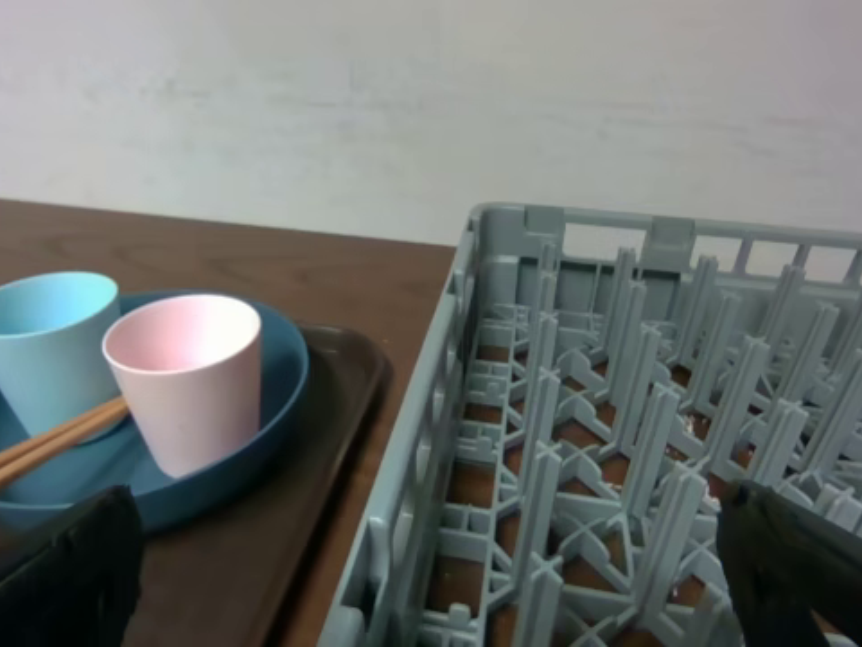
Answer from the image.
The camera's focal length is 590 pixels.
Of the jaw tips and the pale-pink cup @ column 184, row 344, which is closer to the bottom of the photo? the jaw tips
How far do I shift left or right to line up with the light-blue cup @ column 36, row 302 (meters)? left 0.223
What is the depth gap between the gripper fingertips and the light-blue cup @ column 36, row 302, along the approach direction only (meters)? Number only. 0.237
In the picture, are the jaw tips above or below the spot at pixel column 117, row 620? above
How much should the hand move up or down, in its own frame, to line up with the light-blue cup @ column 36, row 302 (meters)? down 0.059
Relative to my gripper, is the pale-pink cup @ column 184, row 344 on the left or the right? left
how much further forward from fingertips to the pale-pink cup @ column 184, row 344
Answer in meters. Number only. 0.217
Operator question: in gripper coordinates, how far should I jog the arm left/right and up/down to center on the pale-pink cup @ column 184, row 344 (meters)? left 0.131, down 0.075
